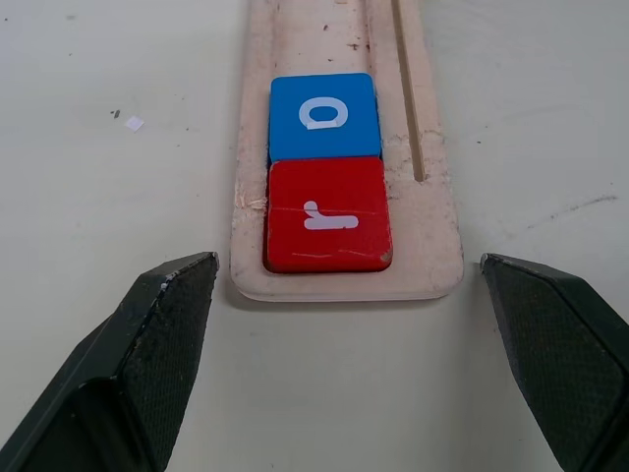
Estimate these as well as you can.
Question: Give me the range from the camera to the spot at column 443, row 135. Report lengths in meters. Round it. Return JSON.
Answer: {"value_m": 0.11}

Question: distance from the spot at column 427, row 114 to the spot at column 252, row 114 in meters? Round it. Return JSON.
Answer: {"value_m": 0.05}

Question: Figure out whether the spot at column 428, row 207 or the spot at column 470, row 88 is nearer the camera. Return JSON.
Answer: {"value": "spot at column 428, row 207"}

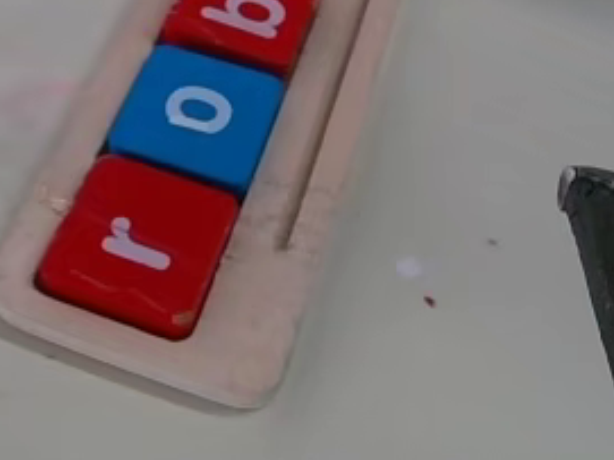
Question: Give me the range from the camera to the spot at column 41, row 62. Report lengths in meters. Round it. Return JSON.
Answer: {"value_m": 0.20}

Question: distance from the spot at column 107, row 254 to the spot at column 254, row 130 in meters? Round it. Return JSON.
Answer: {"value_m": 0.04}

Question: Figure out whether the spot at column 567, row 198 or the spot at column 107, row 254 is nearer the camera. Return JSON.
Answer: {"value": "spot at column 567, row 198"}

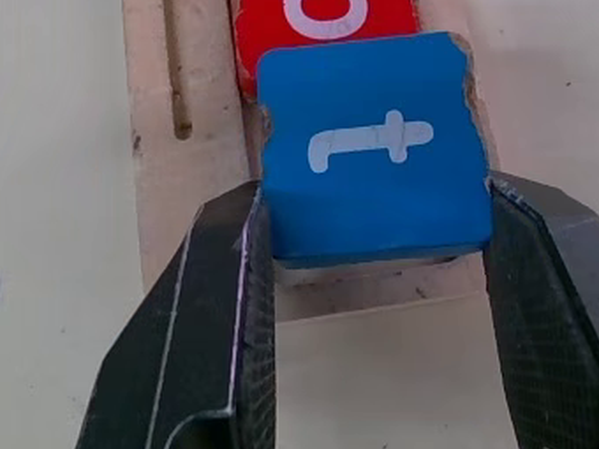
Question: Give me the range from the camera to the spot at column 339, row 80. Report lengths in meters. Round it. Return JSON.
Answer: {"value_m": 0.10}

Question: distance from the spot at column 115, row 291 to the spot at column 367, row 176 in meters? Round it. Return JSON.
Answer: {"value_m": 0.05}

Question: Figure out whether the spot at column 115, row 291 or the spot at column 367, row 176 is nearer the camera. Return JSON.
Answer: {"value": "spot at column 367, row 176"}

